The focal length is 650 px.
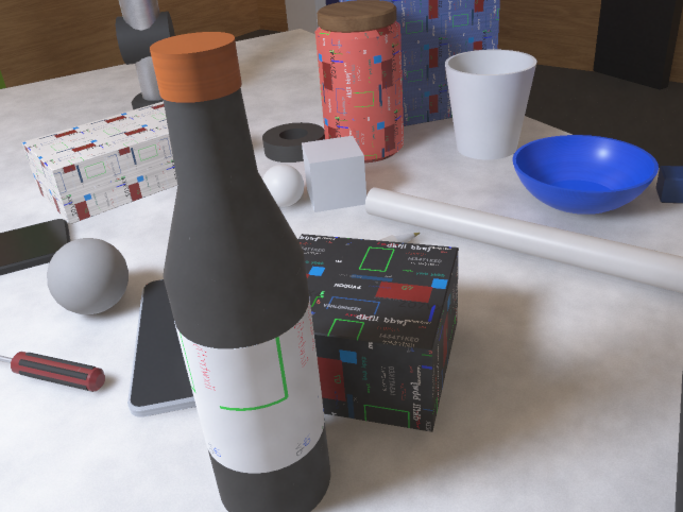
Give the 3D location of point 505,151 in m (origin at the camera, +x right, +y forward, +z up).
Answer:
(0.168, 0.664, 0.107)

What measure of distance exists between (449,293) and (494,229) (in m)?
0.139

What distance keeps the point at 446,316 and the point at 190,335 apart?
17.0 cm

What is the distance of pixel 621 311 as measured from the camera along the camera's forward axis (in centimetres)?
44.6

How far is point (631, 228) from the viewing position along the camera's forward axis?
0.535 metres

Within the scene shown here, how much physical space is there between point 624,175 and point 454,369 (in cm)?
28.9

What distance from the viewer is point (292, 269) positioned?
26.6 cm

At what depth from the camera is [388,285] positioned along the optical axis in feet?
1.270

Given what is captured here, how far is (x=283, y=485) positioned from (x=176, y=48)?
0.205 meters

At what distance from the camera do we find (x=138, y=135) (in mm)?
642

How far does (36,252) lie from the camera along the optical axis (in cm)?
56.0

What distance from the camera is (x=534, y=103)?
2.800 meters

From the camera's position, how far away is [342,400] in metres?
0.377

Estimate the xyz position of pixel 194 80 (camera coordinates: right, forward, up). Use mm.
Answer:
(-50, 221, 60)

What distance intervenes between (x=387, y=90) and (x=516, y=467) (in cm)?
40.9

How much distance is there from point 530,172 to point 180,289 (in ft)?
1.392

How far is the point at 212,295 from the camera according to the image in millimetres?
253

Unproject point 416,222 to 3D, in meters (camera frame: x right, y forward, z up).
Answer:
(0.064, 0.550, 0.028)

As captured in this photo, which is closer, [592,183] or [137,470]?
[137,470]
